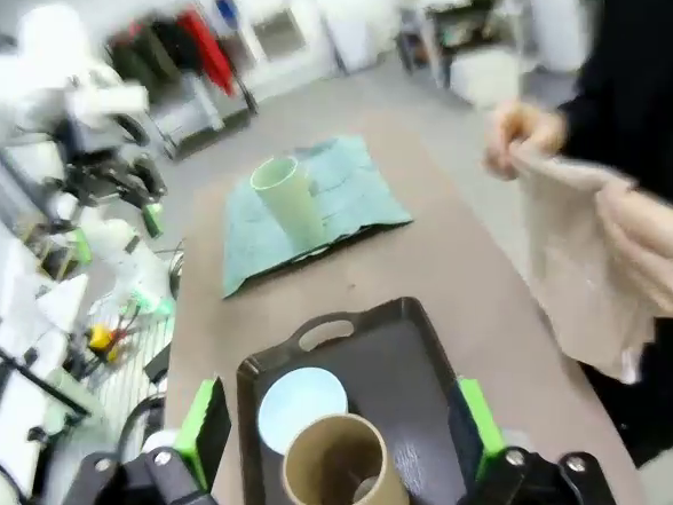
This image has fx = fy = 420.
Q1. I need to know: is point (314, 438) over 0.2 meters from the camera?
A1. Yep

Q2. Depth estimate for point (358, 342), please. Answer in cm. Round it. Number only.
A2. 57

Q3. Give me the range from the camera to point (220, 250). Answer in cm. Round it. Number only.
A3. 88

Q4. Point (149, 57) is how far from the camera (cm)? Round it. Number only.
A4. 353

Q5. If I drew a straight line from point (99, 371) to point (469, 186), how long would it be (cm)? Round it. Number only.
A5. 185

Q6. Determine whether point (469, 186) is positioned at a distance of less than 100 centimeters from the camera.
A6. Nope

